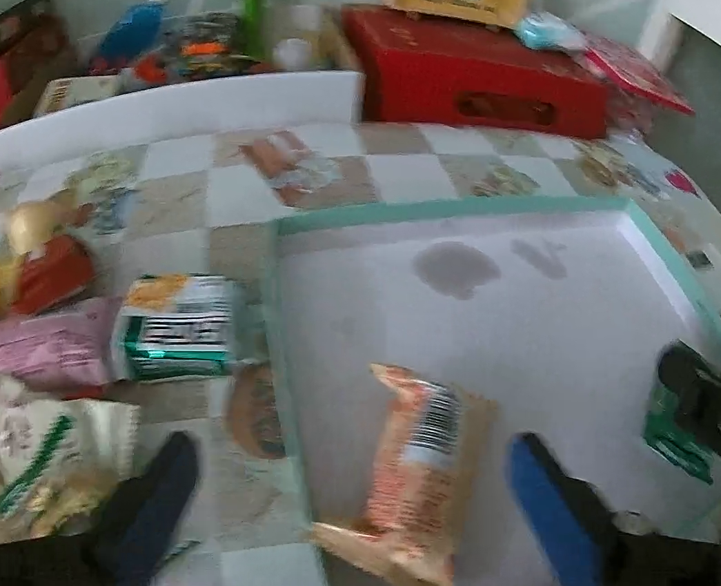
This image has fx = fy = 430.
The camera is separated from the orange snack packet seen at (423, 480) by 140 mm.
Relative to the camera, the green-and-white packet seen at (178, 328) sits at a depth of 194 mm.
Along the camera's viewing axis, the pink packet seen at (36, 348) is 165 mm out.
From the lens, the spot at pixel (657, 223) is about 327 mm away.
Relative to the camera, the spot at pixel (452, 241) sits at a depth of 280 mm.
Looking through the camera, the spot at pixel (305, 460) is about 182 mm away.
The picture puts the spot at pixel (350, 370) at a depth of 214 mm.
The spot at pixel (56, 302) appears at a camera distance of 187 mm.
